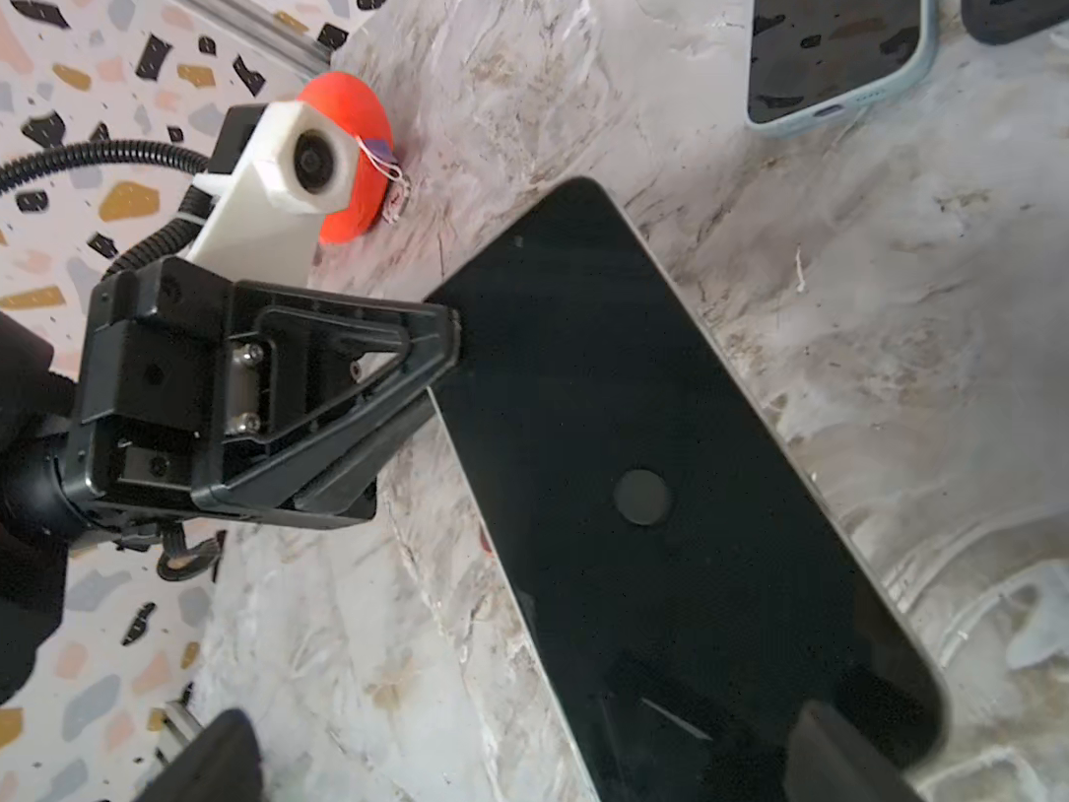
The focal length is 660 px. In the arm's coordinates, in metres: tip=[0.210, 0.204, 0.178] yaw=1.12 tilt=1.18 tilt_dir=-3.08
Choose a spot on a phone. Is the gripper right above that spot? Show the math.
Phone: pixel (706, 612)
Going straight down, the gripper lands at: (747, 735)
Gap right in the picture ~ -0.003 m
Gap up in the picture ~ 0.021 m
Picture right, in the arm's axes = (cos(yaw), sin(yaw)) = (cos(1.12), sin(1.12)) = (0.436, 0.900)
Picture up, in the arm's axes = (-sin(yaw), cos(yaw)) = (-0.900, 0.436)
Move = gap right * picture right + gap up * picture up = -0.003 * (0.436, 0.900) + 0.021 * (-0.900, 0.436) = (-0.020, 0.006) m
Goal = tip + move = (0.210, 0.204) + (-0.020, 0.006) = (0.190, 0.210) m
Length of the move = sqrt((-0.020)**2 + 0.006**2) = 0.021 m
Lined up (within 0.02 m)? 0.021 >= 0.02, so no
